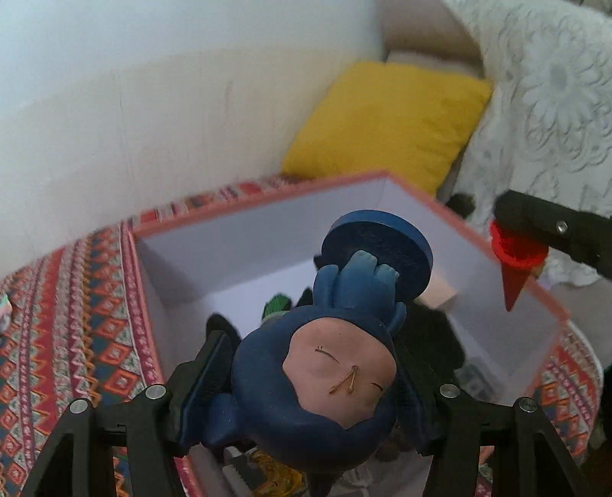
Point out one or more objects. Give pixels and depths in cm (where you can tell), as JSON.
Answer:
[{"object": "patterned cloth", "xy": [69, 306]}, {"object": "pink box", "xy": [454, 226]}, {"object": "blue figurine", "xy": [325, 382], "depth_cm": 6.4}, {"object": "red cone", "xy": [514, 263]}]

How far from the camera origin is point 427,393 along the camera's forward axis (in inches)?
2.46

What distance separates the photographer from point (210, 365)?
0.253 ft

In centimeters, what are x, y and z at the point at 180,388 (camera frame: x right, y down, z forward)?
(-4.1, 4.3, 6.3)

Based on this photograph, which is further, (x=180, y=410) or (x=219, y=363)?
(x=219, y=363)

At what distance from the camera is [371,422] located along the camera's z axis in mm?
62

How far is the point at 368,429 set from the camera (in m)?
0.060

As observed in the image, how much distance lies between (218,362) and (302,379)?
37 millimetres

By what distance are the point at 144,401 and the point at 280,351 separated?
0.163ft

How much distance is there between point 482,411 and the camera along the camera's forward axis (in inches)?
1.87

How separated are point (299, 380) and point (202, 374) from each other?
35 mm

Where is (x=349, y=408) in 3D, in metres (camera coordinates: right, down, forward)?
(0.013, 0.045, 0.061)

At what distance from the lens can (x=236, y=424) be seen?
63mm

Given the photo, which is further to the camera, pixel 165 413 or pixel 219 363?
pixel 219 363

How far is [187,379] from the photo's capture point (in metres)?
0.068

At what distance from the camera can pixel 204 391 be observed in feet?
0.224
